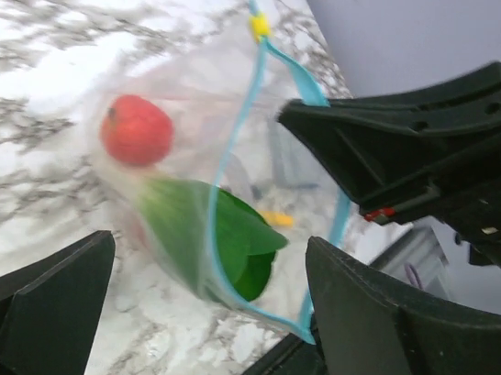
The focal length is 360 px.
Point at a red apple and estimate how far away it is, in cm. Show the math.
Pixel: (137, 134)
Endpoints: (104, 117), (170, 149)
Size in pixels = √((170 - 104)² + (149 - 117)²) = 73 px
True size ≈ 7.0 cm
Depth = focal length × true size / size in pixels = 360 × 7.0 / 73 = 34.5 cm
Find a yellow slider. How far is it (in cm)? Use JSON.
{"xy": [277, 219], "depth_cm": 55.2}
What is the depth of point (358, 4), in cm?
69.8
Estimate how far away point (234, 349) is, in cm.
46.9
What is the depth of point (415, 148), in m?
0.204
